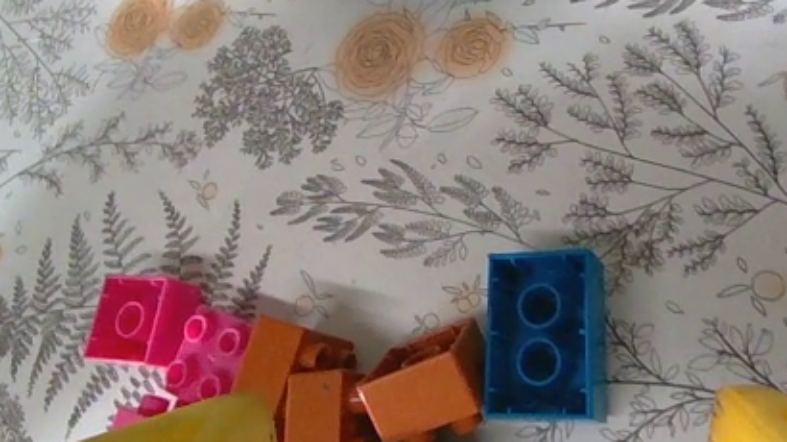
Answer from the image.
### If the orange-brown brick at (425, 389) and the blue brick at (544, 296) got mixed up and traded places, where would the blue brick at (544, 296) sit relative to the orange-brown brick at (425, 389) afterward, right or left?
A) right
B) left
B

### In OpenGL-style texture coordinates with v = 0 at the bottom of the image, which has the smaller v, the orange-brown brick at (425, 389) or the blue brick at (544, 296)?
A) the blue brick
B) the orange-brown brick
B

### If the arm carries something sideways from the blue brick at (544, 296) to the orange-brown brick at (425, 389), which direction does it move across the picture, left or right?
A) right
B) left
B

